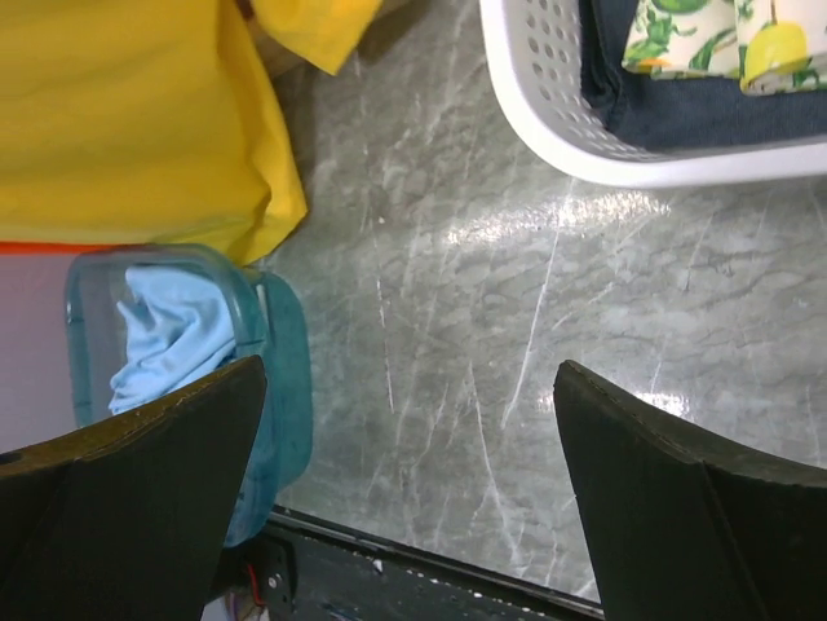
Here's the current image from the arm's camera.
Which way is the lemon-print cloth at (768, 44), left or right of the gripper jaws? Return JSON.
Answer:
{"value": "right"}
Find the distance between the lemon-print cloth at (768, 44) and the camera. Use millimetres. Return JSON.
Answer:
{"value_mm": 194}
